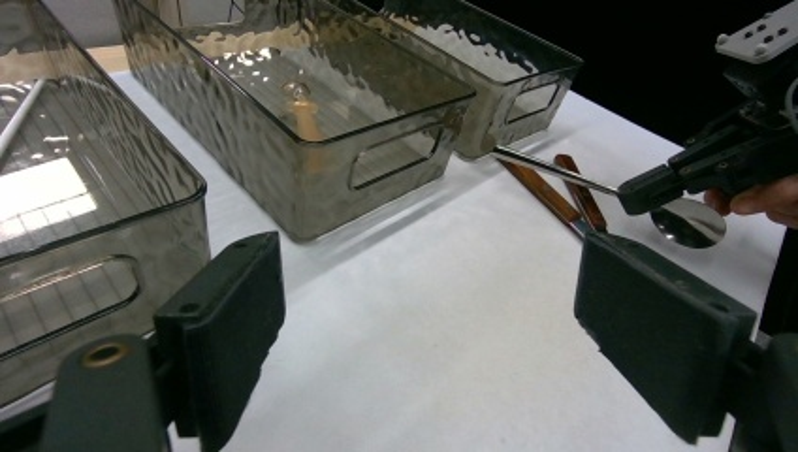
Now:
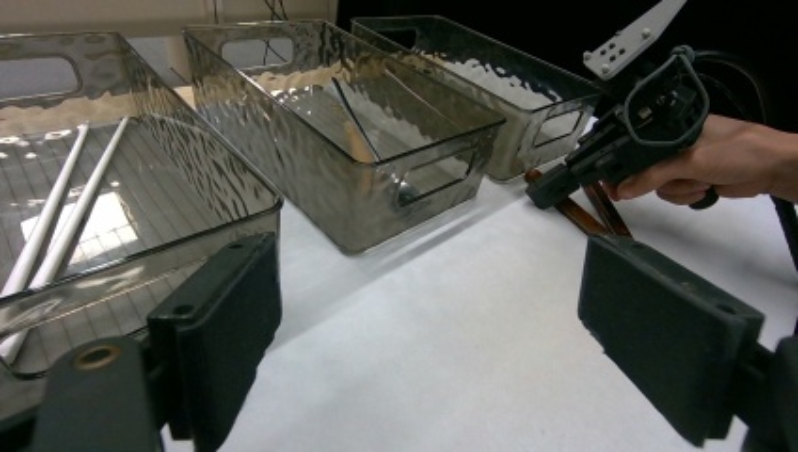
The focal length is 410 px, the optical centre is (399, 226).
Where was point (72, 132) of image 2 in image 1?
out of view
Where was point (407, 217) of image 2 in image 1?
[365, 200]
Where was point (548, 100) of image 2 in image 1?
[524, 72]
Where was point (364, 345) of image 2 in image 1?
[310, 347]
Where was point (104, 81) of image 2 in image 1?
[9, 35]
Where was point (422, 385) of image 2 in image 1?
[374, 391]
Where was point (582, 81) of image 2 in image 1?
[561, 52]
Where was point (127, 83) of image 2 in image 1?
[38, 39]
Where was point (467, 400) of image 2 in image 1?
[423, 407]
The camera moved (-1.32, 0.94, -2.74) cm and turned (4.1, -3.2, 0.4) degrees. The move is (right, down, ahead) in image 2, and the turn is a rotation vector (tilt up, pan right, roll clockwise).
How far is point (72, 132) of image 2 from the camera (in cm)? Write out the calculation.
In image 1: out of view, so can't triangulate
Estimated depth ≈ 33.8 cm
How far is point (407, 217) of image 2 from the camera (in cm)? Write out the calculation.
In image 1: (365, 200)
Lens distortion: small
Without the rotation = (365, 200) rotated by (-4.1, 3.2, -0.4) degrees = (388, 230)
Parallax in x = 388 - 407 = -19 px
Pixels from centre = 388 - 399 = -11 px
Depth = (focal length * move right - pixels from centre * move ahead) / parallax = (410 * (-1.32) - (-11) * (-2.74)) / (-19) = (-541.2 - 30.14) / (-19) = -571.34 / (-19) = 30.1 cm
